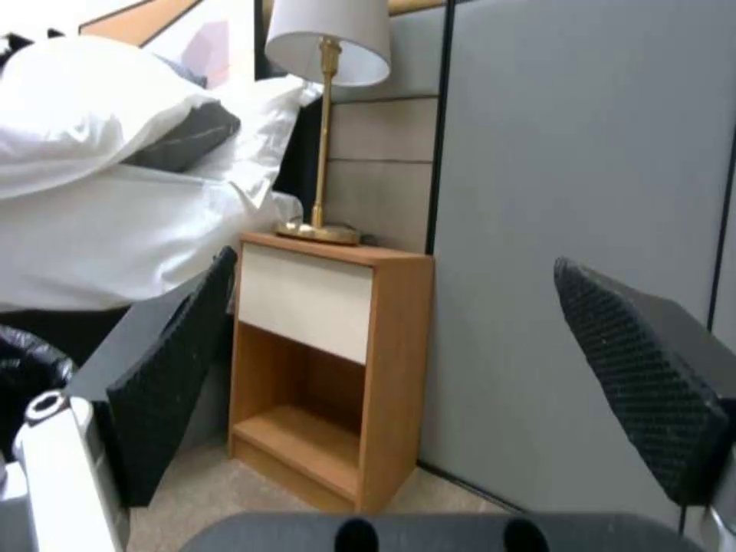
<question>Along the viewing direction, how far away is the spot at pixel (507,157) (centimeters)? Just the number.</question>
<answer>87</answer>
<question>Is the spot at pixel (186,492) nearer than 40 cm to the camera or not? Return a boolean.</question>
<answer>False</answer>
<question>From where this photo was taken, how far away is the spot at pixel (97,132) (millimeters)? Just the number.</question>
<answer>636</answer>
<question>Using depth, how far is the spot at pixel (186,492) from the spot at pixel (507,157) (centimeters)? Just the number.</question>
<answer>89</answer>
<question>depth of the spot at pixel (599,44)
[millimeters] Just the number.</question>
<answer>765</answer>
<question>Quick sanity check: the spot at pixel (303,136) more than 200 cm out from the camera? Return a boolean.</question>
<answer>False</answer>
